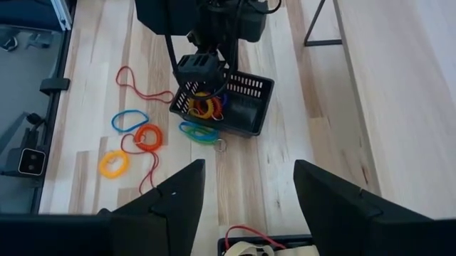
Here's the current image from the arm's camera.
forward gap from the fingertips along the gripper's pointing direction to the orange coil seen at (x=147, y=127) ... 0.318 metres
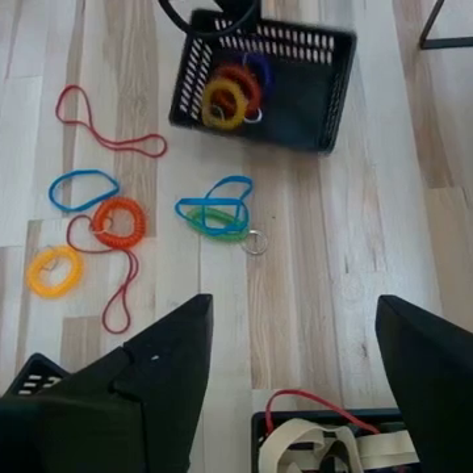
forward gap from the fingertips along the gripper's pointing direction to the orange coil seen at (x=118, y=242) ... 0.291 metres
